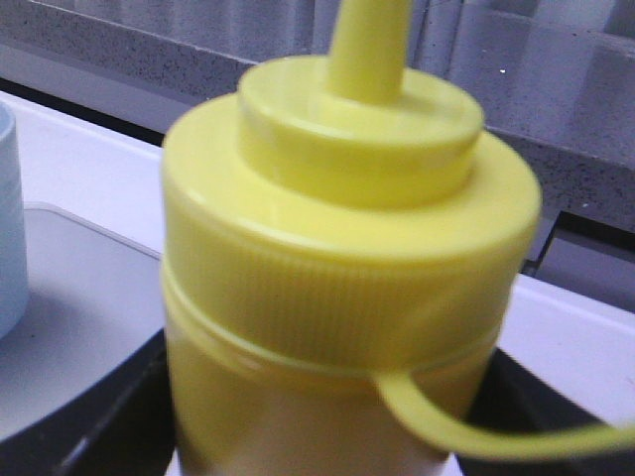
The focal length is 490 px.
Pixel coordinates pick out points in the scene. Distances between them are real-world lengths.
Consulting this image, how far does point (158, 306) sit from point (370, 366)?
0.17 meters

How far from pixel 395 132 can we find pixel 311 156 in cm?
1.2

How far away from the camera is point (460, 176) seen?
0.239 feet

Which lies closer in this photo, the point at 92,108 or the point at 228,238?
the point at 228,238

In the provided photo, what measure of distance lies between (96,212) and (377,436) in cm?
31.0

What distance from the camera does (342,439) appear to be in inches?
2.94

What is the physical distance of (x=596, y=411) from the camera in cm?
25.3

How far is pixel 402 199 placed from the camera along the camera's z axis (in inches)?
2.67

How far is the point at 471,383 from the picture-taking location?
0.270ft

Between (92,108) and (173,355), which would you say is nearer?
(173,355)

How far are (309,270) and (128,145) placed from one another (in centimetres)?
40.7

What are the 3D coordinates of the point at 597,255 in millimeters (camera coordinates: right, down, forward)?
(190, 19, 330)

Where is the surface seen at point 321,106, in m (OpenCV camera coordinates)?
(0.001, -0.017, 0.070)

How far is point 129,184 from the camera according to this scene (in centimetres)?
37.3

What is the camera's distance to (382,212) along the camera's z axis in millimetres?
67

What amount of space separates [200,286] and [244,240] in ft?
0.04

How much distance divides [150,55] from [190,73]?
0.04 meters

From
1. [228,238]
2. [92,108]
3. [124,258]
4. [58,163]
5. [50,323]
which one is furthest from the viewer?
[92,108]

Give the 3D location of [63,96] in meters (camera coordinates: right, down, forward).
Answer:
(-0.240, -0.124, 0.472)

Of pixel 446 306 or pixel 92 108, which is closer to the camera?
pixel 446 306

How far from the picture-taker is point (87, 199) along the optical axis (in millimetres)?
350

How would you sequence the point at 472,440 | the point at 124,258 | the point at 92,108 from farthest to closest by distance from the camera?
1. the point at 92,108
2. the point at 124,258
3. the point at 472,440

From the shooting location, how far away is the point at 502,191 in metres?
0.08
